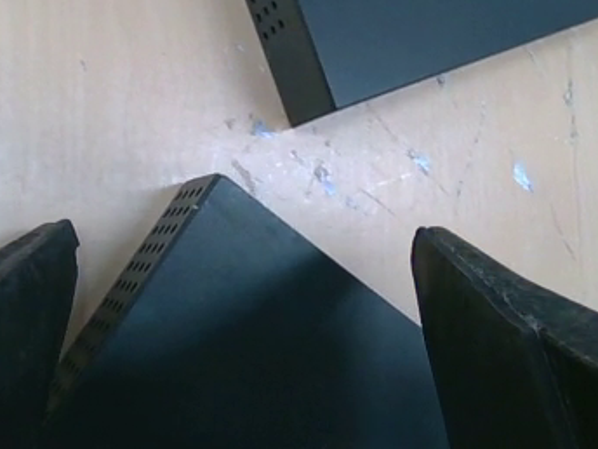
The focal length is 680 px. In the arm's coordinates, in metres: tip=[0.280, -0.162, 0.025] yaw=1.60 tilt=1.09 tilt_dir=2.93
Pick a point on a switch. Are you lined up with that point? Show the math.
Switch: pixel (254, 420)
Where the gripper would land if lowered vertically: (247, 240)
Offset right in the image ≈ 0.002 m
Offset up in the image ≈ -0.038 m
Image right, in the arm's axes = (cos(yaw), sin(yaw)) = (cos(1.60), sin(1.60)) = (-0.029, 1.000)
Image up, in the arm's axes = (-sin(yaw), cos(yaw)) = (-1.000, -0.029)
Move = offset right × image right + offset up × image up = 0.002 × (-0.029, 1.000) + (-0.038) × (-1.000, -0.029) = (0.038, 0.003) m
Goal = tip + move = (0.280, -0.162) + (0.038, 0.003) = (0.318, -0.159) m
Distance to move = √(0.038² + 0.003²) = 0.038 m
Lined up (within 0.02 m)? 0.038 ≥ 0.02, so no
